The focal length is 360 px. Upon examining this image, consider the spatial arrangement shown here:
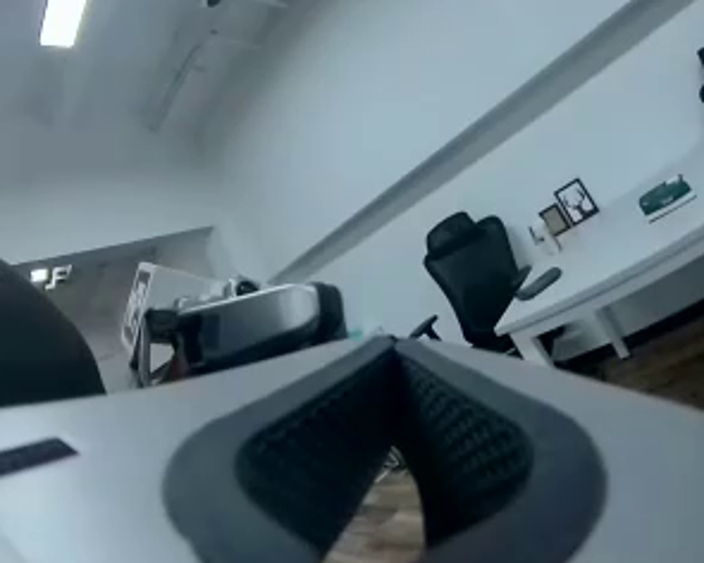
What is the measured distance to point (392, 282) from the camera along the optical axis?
91.37 inches

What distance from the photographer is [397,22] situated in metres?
1.59

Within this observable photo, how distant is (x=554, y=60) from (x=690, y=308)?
1320 mm

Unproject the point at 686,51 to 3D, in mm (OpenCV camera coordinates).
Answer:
(1389, -866, 892)

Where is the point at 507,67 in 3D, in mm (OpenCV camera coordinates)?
(704, -955, 1345)

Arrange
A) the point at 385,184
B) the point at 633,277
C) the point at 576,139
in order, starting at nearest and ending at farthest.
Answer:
the point at 633,277 → the point at 576,139 → the point at 385,184

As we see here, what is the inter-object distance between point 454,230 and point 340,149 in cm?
89.6

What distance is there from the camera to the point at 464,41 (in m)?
1.42

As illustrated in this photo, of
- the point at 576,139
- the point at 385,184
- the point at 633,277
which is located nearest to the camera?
the point at 633,277

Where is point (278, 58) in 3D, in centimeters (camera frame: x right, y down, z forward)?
(-58.3, -153.0, 223.4)

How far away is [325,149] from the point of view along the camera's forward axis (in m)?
2.22

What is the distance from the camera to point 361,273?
8.067ft

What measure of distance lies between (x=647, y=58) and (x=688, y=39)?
0.20 meters

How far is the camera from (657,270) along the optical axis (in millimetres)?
644

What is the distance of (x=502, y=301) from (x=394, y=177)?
2.927ft

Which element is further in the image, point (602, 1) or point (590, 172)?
point (590, 172)

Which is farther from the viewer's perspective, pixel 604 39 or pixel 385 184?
pixel 385 184

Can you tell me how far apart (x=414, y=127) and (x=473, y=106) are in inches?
14.30

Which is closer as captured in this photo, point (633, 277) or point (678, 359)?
point (633, 277)

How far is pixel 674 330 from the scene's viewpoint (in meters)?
1.33

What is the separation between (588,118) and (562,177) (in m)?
0.31

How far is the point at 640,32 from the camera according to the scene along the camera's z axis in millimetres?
979

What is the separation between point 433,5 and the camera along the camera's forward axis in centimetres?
143.4
